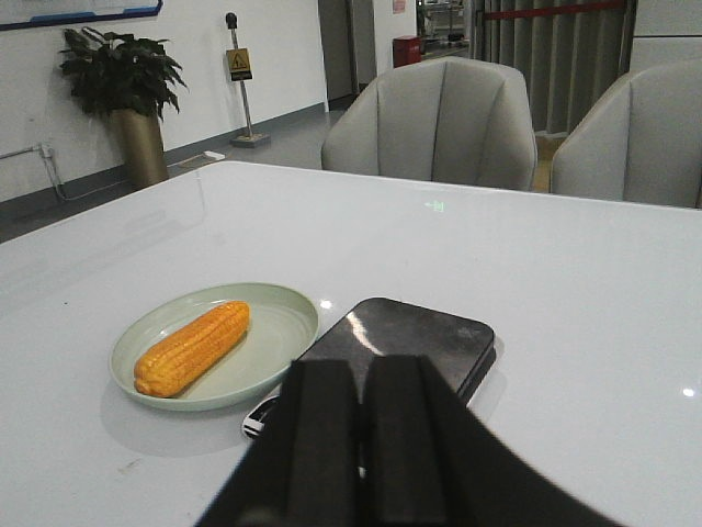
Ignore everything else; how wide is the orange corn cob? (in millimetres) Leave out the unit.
43
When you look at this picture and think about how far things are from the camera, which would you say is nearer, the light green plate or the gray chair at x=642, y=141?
light green plate
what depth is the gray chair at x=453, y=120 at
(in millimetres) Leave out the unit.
1207
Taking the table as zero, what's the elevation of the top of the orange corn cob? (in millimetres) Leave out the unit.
45
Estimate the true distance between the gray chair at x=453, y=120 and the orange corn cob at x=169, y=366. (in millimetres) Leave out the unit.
925
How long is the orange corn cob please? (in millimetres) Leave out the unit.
131
